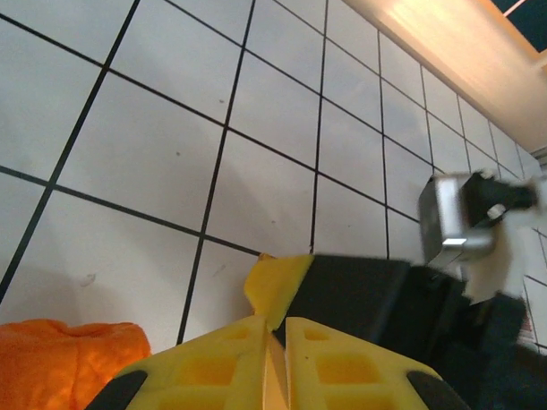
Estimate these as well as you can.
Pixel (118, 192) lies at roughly nine inches from the camera.
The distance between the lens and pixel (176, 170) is ten inches.
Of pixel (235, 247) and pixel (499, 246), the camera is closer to pixel (499, 246).
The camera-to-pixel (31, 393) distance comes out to five inches.
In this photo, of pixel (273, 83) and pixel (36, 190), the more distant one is pixel (273, 83).
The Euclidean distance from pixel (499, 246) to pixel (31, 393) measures eight inches.
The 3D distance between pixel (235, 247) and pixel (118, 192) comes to four inches.
